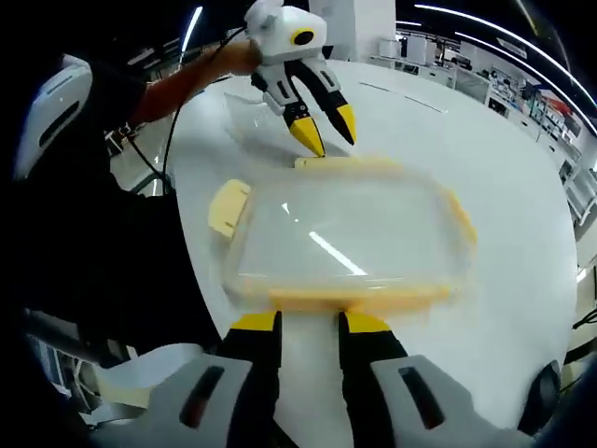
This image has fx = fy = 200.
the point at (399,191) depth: 0.189 m
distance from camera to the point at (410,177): 0.201 m
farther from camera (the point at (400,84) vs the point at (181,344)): the point at (400,84)
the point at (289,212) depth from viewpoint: 0.184 m
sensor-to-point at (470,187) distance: 0.188 m
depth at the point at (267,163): 0.237 m
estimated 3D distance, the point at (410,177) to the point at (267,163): 0.176 m
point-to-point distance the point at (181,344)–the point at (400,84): 0.917 m
